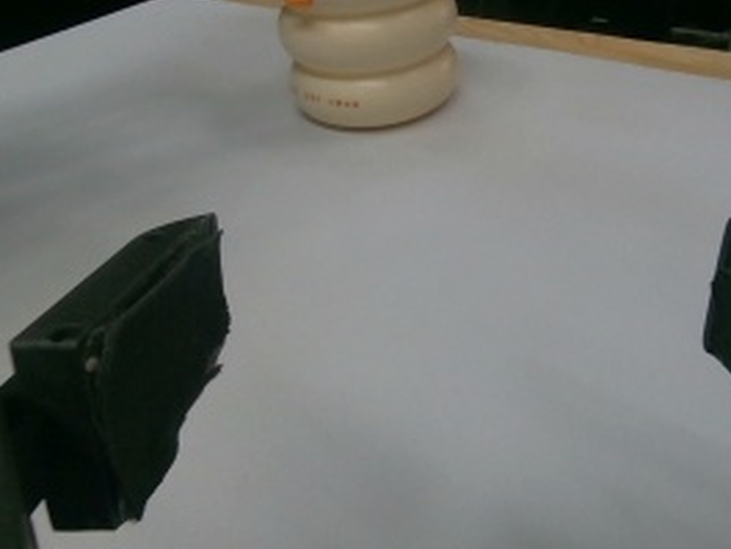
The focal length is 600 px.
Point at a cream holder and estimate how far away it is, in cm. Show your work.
Position in the image: (371, 9)
Opposite edges: (283, 41), (453, 3)
Size in pixels = √((453 − 283)² + (41 − 3)²) = 174 px
True size ≈ 9.5 cm
Depth = focal length × true size / size in pixels = 600 × 9.5 / 174 = 32.8 cm
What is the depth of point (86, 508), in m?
0.068
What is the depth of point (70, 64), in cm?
48.5
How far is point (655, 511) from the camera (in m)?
0.155
